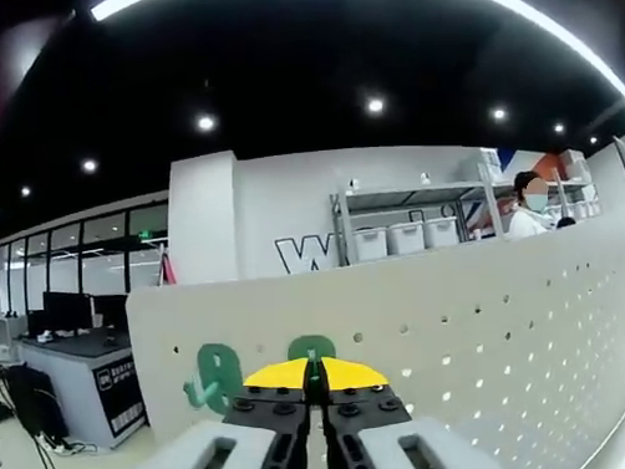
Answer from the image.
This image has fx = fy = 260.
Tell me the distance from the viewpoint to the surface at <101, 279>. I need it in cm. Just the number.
290.3

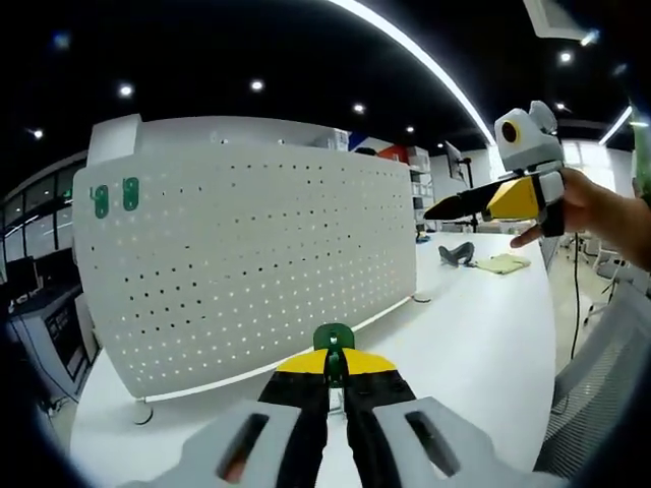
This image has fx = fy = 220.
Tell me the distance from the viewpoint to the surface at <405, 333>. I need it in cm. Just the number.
39.8

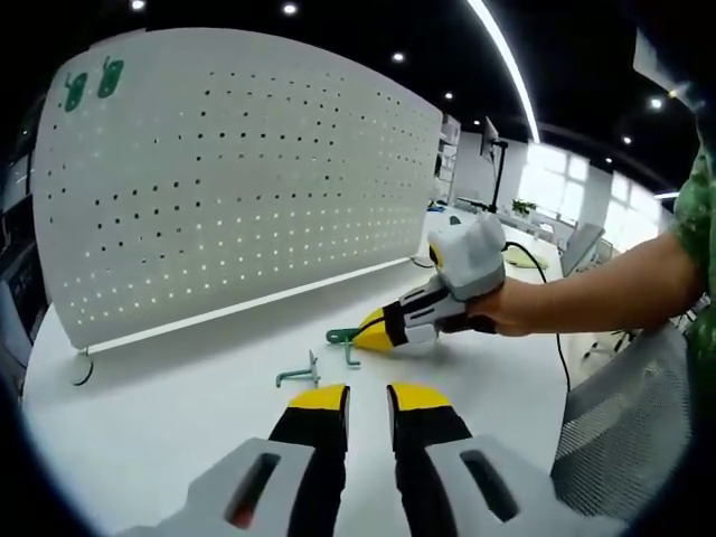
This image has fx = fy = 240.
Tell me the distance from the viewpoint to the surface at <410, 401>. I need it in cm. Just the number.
8.6

